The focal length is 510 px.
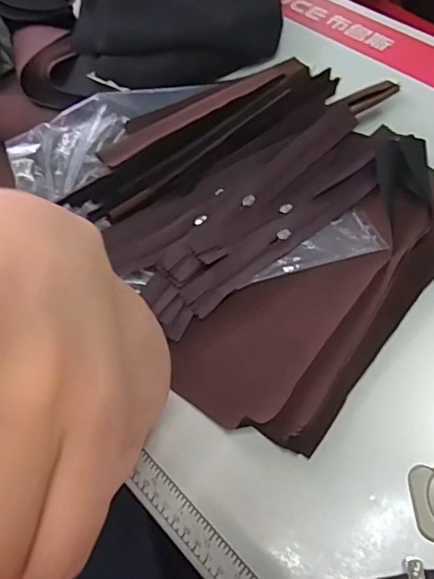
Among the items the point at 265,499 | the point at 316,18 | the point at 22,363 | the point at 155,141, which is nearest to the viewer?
the point at 22,363

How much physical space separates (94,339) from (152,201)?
0.307 m

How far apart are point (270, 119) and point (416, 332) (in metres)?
0.216

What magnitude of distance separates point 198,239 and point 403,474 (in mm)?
215

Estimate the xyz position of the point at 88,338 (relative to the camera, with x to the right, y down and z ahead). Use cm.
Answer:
(-2.9, 1.1, 11.6)

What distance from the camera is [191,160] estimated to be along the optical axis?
1.401 feet

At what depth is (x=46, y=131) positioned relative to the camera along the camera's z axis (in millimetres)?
446

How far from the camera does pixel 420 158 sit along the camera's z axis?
42.5cm

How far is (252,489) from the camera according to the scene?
341 mm

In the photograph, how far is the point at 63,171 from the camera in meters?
0.436

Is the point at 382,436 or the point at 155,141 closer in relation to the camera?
the point at 382,436

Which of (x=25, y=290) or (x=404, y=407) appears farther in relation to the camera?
(x=404, y=407)

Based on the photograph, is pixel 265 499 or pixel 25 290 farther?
pixel 265 499

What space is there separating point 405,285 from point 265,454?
0.527ft

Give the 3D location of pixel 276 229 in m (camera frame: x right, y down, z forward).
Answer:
(0.047, -0.049, 0.410)

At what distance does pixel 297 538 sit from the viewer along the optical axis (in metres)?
0.327

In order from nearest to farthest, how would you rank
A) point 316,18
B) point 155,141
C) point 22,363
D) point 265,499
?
point 22,363
point 265,499
point 155,141
point 316,18

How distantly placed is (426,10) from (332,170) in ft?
4.935

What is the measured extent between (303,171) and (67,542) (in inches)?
14.53

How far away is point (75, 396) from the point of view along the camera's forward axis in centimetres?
10.6

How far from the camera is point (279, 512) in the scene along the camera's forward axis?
334mm

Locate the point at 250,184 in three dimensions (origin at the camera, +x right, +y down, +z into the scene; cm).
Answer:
(2.8, -8.9, 42.5)

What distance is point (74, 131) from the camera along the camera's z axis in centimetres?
44.2
